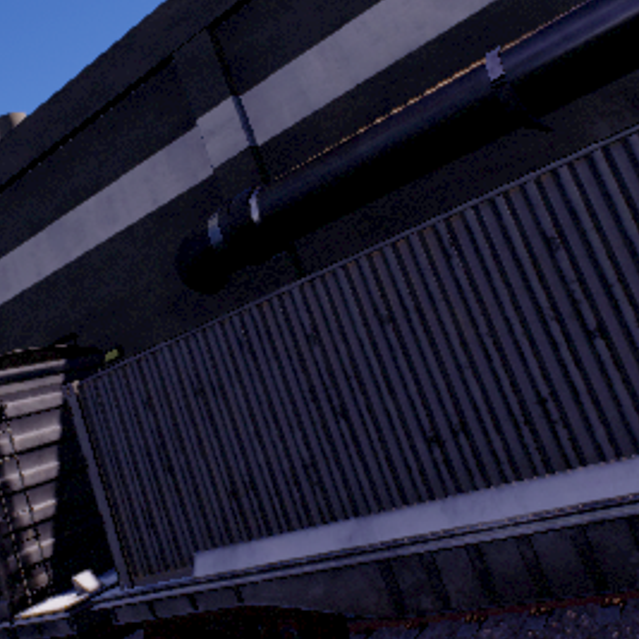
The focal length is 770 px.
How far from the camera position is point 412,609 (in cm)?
757

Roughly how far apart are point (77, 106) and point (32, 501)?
8.50 m

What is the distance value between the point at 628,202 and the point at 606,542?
270 cm

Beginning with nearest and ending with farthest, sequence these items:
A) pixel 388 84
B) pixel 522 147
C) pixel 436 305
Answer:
pixel 436 305 → pixel 522 147 → pixel 388 84

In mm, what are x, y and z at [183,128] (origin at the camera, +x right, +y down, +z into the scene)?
(-2708, -3769, 14463)

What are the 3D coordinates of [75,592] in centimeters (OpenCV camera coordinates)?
(-348, 380, 1073)

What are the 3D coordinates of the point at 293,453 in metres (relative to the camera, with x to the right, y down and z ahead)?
(-0.33, 1.37, 8.20)

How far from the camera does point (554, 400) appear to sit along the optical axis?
6.78 m

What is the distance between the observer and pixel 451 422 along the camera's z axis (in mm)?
7255

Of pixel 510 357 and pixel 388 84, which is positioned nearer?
pixel 510 357

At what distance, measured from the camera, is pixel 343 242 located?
511 inches

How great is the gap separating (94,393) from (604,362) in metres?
6.01

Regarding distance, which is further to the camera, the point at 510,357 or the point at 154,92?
the point at 154,92

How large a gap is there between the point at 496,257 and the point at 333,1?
7.55 meters

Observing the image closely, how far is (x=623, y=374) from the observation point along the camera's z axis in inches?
256

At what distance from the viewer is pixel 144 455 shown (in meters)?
9.27

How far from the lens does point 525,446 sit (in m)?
6.95

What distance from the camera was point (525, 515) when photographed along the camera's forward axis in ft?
22.4

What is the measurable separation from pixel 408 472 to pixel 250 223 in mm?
5662

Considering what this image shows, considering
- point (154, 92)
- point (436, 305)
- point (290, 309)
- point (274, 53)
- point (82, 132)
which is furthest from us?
point (82, 132)

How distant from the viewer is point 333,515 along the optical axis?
8.01m

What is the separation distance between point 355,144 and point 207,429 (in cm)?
480

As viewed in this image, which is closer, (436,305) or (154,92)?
(436,305)
